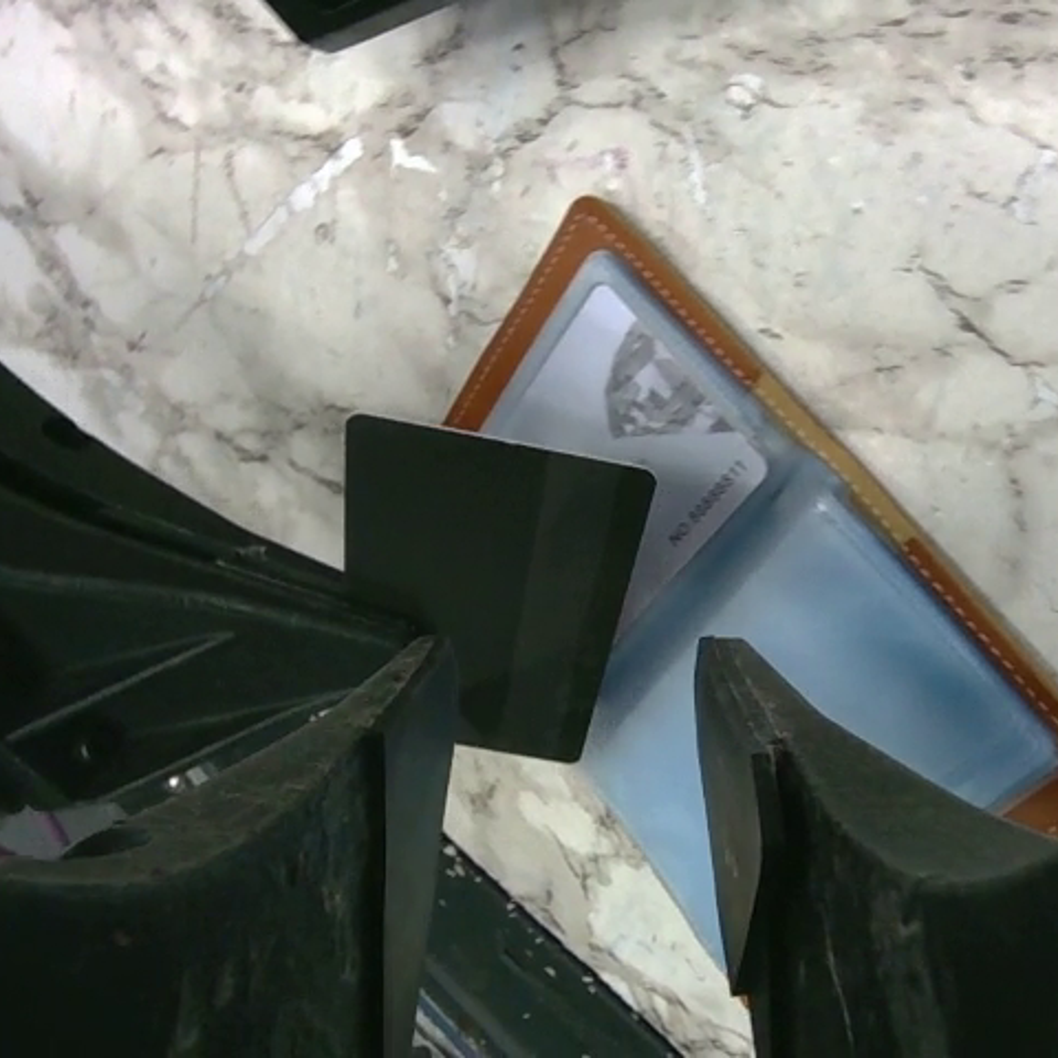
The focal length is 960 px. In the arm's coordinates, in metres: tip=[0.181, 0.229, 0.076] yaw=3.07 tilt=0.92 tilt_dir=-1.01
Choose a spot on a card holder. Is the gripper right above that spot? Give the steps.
Card holder: pixel (792, 563)
Going straight down, the gripper lands at: (749, 589)
Gap right in the picture ~ 0.010 m
Gap up in the picture ~ 0.006 m
Picture right, in the arm's axes = (cos(yaw), sin(yaw)) = (cos(3.07), sin(3.07)) = (-0.997, 0.072)
Picture up, in the arm's axes = (-sin(yaw), cos(yaw)) = (-0.072, -0.997)
Move = gap right * picture right + gap up * picture up = 0.010 * (-0.997, 0.072) + 0.006 * (-0.072, -0.997) = (-0.010, -0.005) m
New position = tip + move = (0.181, 0.229) + (-0.010, -0.005) = (0.171, 0.224) m
Length of the move = sqrt((-0.010)**2 + (-0.005)**2) = 0.011 m
Lined up (within 0.02 m)? 0.011 < 0.02, so yes
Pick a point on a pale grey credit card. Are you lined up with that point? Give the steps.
Pale grey credit card: pixel (611, 402)
Going straight down, the gripper lands at: (749, 589)
Gap right in the picture ~ -0.032 m
Gap up in the picture ~ 0.036 m
Picture right, in the arm's axes = (cos(yaw), sin(yaw)) = (cos(3.07), sin(3.07)) = (-0.997, 0.072)
Picture up, in the arm's axes = (-sin(yaw), cos(yaw)) = (-0.072, -0.997)
Move = gap right * picture right + gap up * picture up = -0.032 * (-0.997, 0.072) + 0.036 * (-0.072, -0.997) = (0.029, -0.038) m
New position = tip + move = (0.181, 0.229) + (0.029, -0.038) = (0.210, 0.191) m
Length of the move = sqrt(0.029**2 + (-0.038)**2) = 0.048 m
Lined up (within 0.02 m)? 0.048 >= 0.02, so no
